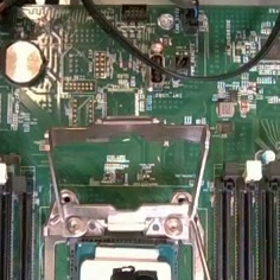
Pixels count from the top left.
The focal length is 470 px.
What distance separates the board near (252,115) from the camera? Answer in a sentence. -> In this image, the depth of the board near (252,115) is roughly 9.2 inches.
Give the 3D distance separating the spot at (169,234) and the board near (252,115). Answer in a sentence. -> distance from the spot at (169,234) to the board near (252,115) is roughly 2.8 inches
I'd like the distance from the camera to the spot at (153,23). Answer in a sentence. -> The image puts the spot at (153,23) at a depth of 9.2 inches.
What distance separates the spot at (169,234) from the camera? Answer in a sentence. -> From the viewpoint of this photo, the spot at (169,234) is 8.7 inches away.
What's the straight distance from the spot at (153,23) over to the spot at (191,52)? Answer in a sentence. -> Measured point to point, the spot at (153,23) and the spot at (191,52) are 0.9 inches apart.
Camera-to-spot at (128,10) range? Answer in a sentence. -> In camera coordinates, the spot at (128,10) has a depth of 9.1 inches.
